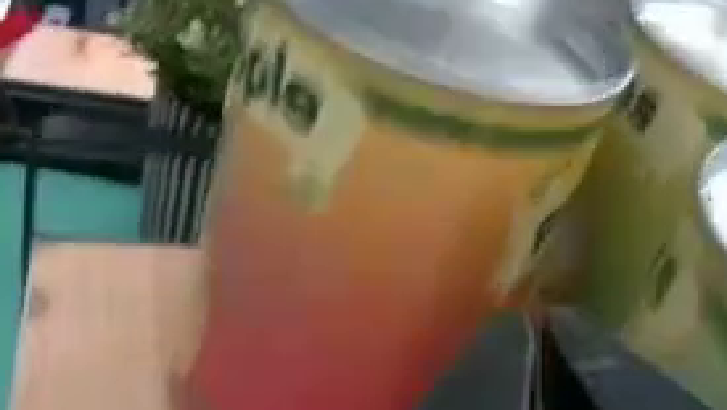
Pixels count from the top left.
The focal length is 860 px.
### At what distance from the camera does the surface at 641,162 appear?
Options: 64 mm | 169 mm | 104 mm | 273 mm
169 mm

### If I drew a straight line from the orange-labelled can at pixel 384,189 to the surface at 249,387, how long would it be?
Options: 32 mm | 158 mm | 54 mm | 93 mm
54 mm

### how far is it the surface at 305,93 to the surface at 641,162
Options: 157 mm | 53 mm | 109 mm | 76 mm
76 mm

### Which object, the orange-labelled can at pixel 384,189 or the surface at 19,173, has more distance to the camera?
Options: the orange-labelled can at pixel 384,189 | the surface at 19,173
the surface at 19,173

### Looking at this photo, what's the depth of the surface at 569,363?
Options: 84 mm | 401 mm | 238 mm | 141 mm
84 mm

